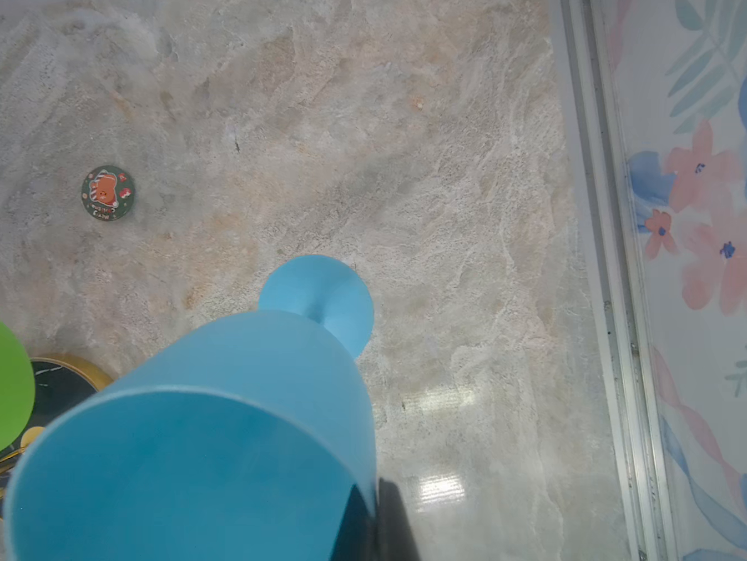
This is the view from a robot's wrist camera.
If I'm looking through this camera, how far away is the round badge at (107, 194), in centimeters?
35.5
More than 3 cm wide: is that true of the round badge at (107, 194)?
yes
